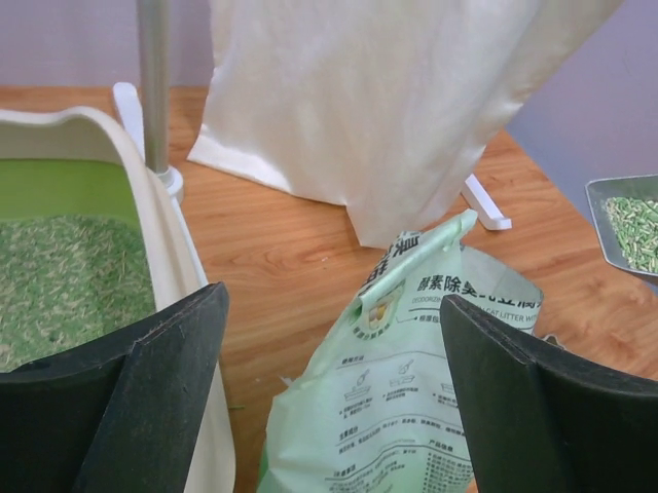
Compared with panning left, does panning the camera right carry less or more chance of the grey metal scoop @ column 629, row 187 blocking the middle of the view? Answer: More
From the middle of the image, which direction, left or right, should a sideways sweep go so that it reaches the border having never met the grey metal scoop @ column 629, row 187? Answer: Left
